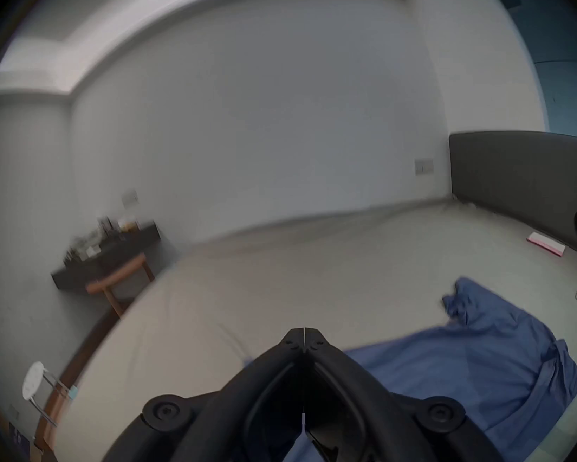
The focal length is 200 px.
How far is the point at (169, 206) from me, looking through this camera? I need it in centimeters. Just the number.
127.7
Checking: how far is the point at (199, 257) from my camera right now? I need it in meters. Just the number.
1.059
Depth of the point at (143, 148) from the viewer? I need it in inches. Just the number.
44.9
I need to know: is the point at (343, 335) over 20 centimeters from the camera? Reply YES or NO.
YES
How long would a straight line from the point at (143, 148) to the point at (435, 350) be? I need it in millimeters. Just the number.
1808
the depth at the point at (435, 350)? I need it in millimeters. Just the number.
268
